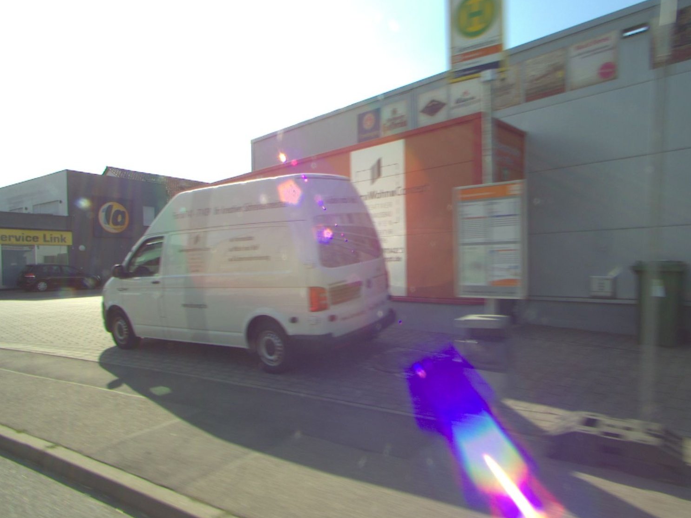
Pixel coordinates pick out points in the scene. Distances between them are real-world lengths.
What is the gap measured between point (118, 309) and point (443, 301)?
5.29 meters

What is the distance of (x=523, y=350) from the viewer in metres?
5.76

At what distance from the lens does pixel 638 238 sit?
646 cm

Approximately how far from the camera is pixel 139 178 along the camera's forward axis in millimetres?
32544

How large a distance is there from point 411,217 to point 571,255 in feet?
8.52

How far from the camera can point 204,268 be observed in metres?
6.43

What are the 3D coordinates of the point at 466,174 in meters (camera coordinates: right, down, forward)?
(1.83, -1.22, 6.86)

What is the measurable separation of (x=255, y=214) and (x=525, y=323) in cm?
468

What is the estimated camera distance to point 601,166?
682cm

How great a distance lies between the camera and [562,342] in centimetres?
602

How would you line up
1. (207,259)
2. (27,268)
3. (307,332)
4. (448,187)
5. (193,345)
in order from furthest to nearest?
(27,268)
(193,345)
(448,187)
(207,259)
(307,332)

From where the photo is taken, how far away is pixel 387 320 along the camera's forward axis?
628cm

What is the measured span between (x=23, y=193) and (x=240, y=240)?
34348 millimetres

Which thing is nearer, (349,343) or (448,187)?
(349,343)

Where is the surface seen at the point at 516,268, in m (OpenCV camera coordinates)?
(1.26, 0.07, 3.32)

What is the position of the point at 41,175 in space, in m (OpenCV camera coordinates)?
(-20.00, -5.28, 31.17)

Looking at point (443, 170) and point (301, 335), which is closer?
point (301, 335)

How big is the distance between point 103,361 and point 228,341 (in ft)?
6.41

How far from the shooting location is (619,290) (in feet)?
21.8

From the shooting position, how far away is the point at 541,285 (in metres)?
7.46

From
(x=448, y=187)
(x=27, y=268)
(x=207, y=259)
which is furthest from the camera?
(x=27, y=268)

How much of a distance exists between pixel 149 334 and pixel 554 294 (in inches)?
257

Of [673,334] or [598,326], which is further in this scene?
[598,326]
